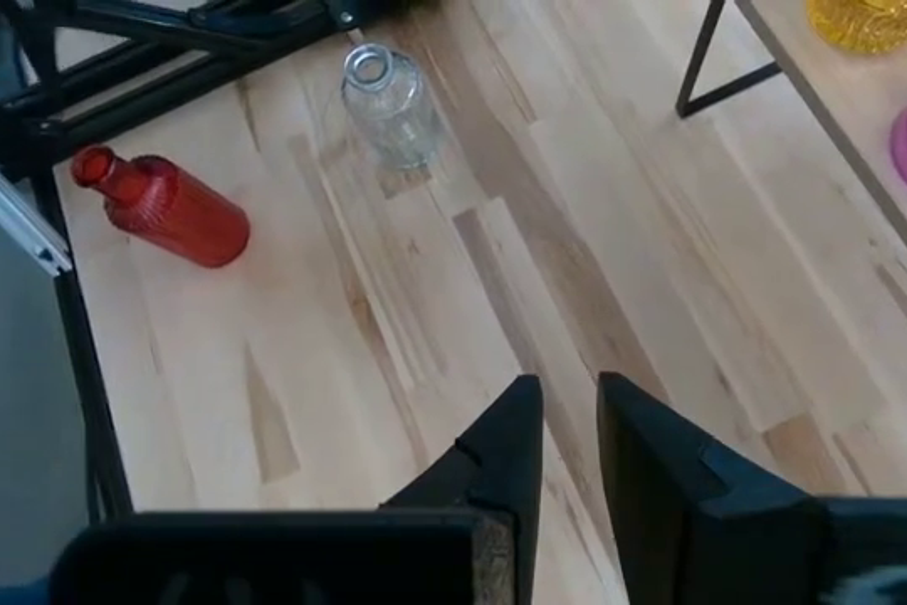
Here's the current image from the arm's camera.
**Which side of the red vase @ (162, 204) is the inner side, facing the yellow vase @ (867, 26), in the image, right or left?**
right

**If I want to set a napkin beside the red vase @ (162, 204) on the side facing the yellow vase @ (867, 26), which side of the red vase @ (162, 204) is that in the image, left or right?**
right

